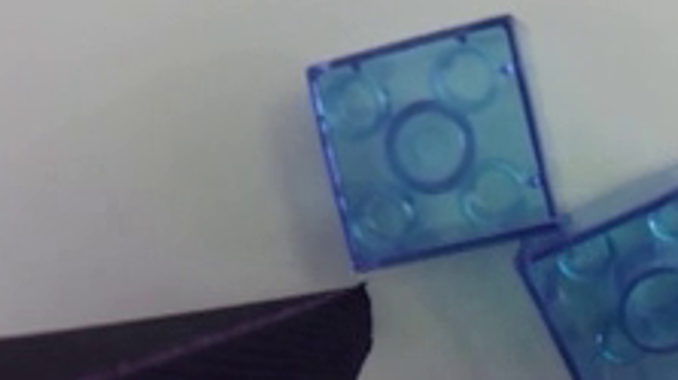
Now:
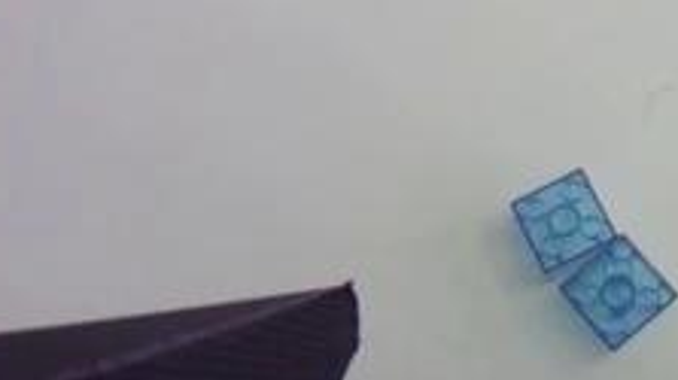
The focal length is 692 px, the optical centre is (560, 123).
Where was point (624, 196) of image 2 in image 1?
[555, 22]
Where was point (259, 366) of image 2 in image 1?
on the gripper
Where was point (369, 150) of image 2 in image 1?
out of view
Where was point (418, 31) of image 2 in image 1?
out of view
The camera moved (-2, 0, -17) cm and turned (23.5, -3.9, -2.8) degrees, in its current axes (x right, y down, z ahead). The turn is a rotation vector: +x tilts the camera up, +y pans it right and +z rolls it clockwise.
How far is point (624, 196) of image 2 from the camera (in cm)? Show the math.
In image 1: (555, 22)
Lens distortion: small
With the camera's turn undone = (555, 22) rotated by (-23.5, 3.9, 2.8) degrees = (601, 312)
Parallax in y = 312 - 196 = 116 px
Pixels from centre = 312 - 123 = 189 px
Depth = (focal length * move down - pixels from centre * move ahead) / parallax = (692 * 0 - 189 * (-17)) / 116 = (0 - (-3213)) / 116 = 3213 / 116 = 27.7 cm
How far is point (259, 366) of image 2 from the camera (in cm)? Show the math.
In image 1: it moves with the camera, so can't triangulate
Depth ~ 8.0 cm
